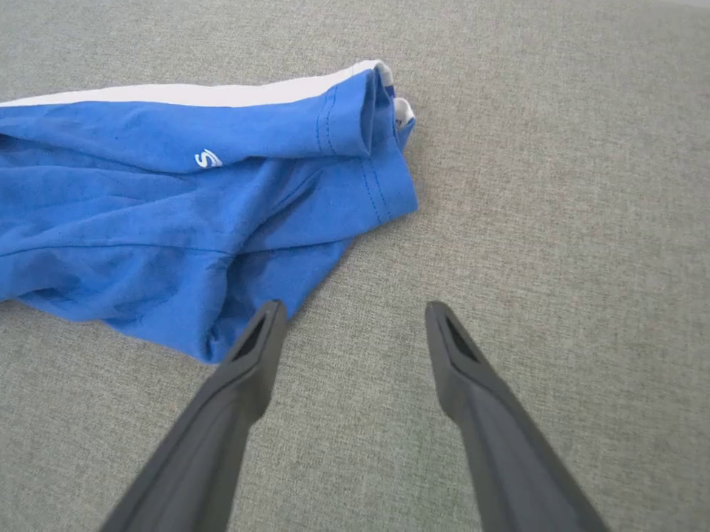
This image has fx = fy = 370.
depth from camera for the surface at (649, 289)
[A] 438 millimetres
[B] 270 millimetres
[C] 167 millimetres
Answer: C
whether the surface at (495, 434) is farther from the viewer than the surface at (163, 309)
[A] No
[B] Yes
Answer: A
What's the distance from my viewpoint to the surface at (128, 473)?
[A] 314 millimetres
[B] 163 millimetres
[C] 602 millimetres
[D] 1157 millimetres
Answer: B
Would the surface at (654, 343) be more than 400 millimetres from the camera in this shot?
[A] No
[B] Yes
Answer: A
